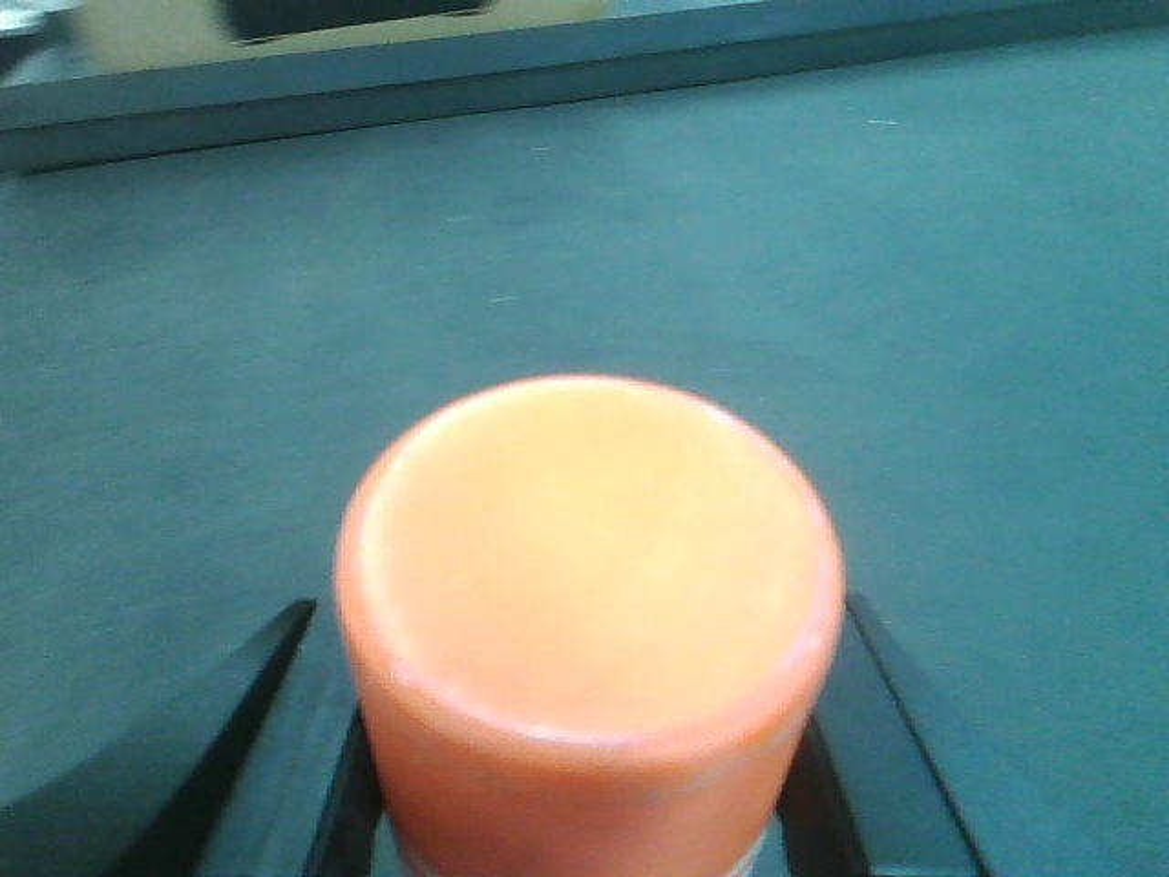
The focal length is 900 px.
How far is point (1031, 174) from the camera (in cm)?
75.8
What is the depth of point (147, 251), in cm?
73.3
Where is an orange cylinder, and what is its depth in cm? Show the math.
Position in the image: (590, 574)
Opposite edges: (342, 626), (839, 626)
Span in pixels = 839 - 342 = 497 px
Physical span: about 4.5 cm
Depth = focal length * physical span / span in pixels = 900 * 4.5 / 497 = 8.1 cm
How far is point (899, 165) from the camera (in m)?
0.775
